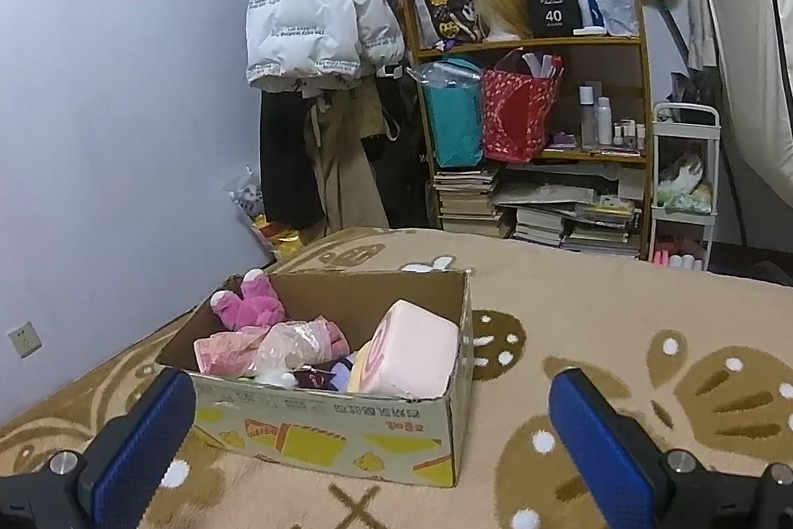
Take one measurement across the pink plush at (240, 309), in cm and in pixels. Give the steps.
Real span ≈ 5.8 cm
Edges: (221, 320), (274, 292)
Span in the image = sqrt((274 - 221)^2 + (320 - 292)^2) = 60 px
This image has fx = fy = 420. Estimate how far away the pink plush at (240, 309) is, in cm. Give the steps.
Depth = focal length * real span / span in the image = 420 * 5.8 / 60 = 40.6 cm
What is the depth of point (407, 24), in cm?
113.2
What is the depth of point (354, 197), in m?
1.383
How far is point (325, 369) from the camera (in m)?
0.371
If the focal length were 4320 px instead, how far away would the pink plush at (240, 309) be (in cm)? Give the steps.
Depth = focal length * real span / span in the image = 4320 * 5.8 / 60 = 417.6 cm
